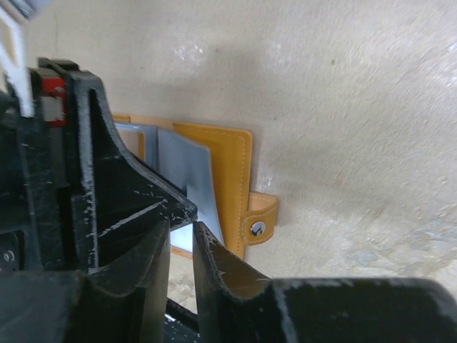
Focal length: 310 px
distance from fingertips to the card holder located at (x=256, y=225): 59 mm.
